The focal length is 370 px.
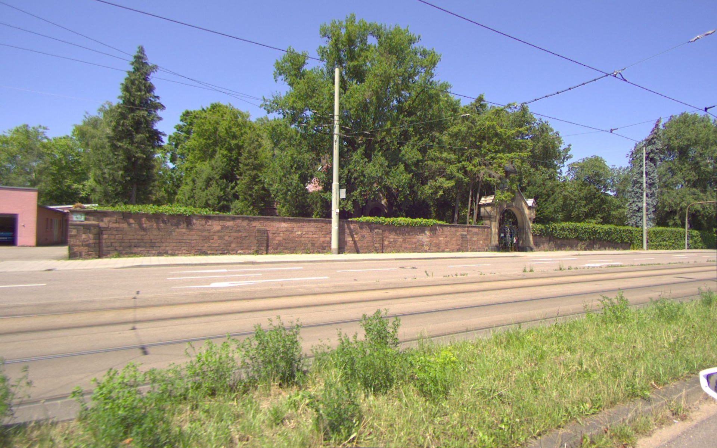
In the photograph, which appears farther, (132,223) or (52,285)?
(132,223)

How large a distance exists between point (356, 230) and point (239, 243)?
6957 millimetres

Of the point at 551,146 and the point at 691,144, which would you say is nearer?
the point at 551,146

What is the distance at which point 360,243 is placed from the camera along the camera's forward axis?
890 inches

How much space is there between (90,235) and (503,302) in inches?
658

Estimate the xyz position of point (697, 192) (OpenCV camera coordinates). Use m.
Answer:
(42.11, -4.16, 46.13)

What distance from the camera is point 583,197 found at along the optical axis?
50058 mm

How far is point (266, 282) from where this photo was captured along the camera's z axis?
1097 cm

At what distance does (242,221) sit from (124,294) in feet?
35.5

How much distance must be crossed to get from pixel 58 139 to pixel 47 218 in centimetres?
5630

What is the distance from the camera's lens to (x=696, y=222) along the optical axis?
48347mm

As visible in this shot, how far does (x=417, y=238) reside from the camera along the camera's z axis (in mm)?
24754

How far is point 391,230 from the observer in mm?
23858

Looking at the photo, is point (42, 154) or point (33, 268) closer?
point (33, 268)

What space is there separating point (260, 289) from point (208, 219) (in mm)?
10365

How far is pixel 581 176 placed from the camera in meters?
53.6

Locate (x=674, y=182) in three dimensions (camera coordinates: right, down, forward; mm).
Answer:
(41108, -5542, 48267)

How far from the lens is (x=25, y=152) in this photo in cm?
6910

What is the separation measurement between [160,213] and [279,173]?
10853 millimetres

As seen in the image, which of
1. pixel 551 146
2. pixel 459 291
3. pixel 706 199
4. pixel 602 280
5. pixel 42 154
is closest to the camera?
pixel 459 291

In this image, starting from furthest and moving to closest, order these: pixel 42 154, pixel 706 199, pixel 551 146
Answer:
pixel 42 154 > pixel 706 199 > pixel 551 146

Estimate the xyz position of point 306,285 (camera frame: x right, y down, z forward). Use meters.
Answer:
(-1.53, 1.56, 10.25)

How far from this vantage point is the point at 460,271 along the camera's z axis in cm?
1416
